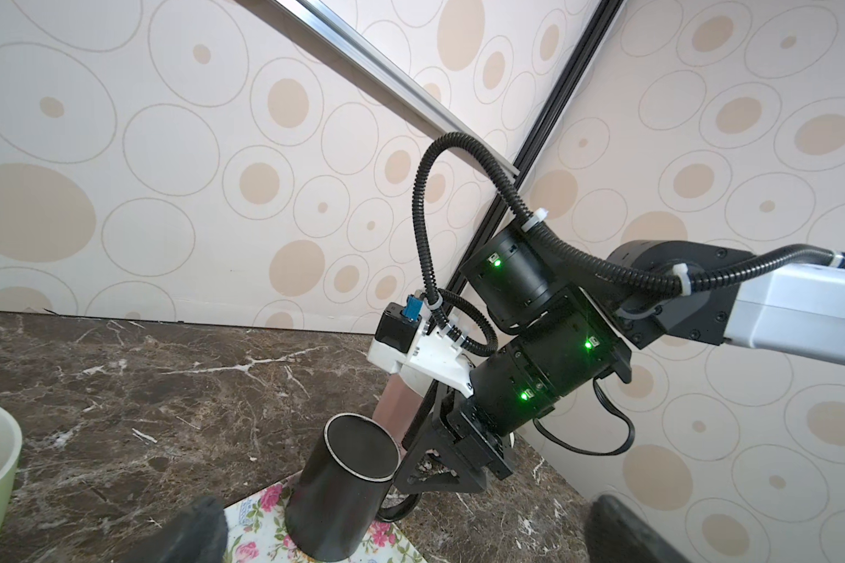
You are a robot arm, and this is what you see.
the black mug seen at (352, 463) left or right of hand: left
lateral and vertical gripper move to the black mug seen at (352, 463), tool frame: 42 mm to the left, 167 mm down
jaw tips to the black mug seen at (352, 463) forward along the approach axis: 167 mm
